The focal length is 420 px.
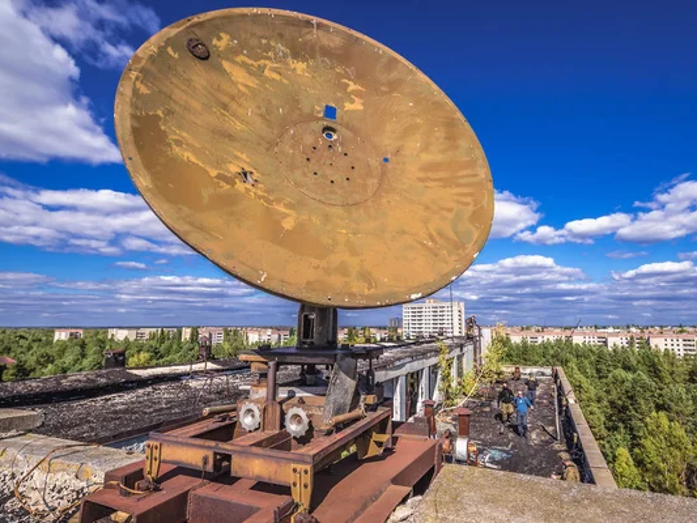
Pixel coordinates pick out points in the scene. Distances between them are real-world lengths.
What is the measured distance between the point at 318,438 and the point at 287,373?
37.4 ft

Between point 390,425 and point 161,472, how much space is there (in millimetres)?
2216

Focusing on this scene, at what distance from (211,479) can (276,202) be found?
257 cm

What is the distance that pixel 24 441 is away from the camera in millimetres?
5092

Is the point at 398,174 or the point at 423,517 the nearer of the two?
the point at 423,517

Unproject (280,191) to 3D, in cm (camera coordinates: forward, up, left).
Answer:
(422, 70, 68)

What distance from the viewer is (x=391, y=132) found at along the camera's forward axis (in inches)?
221

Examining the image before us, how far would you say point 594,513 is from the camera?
9.65ft

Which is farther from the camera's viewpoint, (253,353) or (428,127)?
(428,127)

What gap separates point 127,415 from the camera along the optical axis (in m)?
8.36

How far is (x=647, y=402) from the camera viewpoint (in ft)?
171

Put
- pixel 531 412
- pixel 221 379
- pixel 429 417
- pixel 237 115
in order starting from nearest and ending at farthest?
pixel 237 115 → pixel 429 417 → pixel 221 379 → pixel 531 412

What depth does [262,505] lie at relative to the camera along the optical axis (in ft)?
9.60

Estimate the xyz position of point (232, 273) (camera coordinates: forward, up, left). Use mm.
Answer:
(3280, -96, 909)

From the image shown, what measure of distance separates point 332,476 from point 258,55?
465 cm

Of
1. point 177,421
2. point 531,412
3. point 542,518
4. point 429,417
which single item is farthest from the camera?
point 531,412

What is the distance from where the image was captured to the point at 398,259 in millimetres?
4337

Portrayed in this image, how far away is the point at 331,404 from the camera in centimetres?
395

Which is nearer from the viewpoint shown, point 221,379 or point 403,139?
point 403,139

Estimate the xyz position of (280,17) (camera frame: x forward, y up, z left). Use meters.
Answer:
(5.02, 2.91, 0.81)

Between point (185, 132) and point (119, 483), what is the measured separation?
3.01 meters

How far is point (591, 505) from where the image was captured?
3.05 m

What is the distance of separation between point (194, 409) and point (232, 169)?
264 inches
